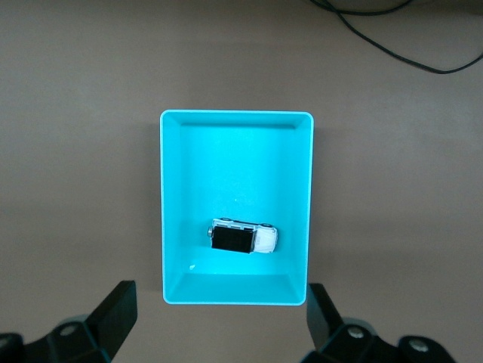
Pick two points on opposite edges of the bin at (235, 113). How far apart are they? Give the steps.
True size ≈ 24.5 cm
Edges: (162, 206), (310, 208)
Size in the image = √((310 - 162)² + (208 - 206)²) = 148 px
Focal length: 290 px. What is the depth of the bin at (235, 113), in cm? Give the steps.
Depth = focal length × true size / size in the image = 290 × 24.5 / 148 = 48.0 cm
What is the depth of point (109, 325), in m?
0.12
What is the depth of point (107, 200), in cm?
55.8
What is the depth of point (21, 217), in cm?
56.0
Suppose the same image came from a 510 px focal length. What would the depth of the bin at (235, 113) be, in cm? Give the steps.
Depth = focal length × true size / size in the image = 510 × 24.5 / 148 = 84.4 cm
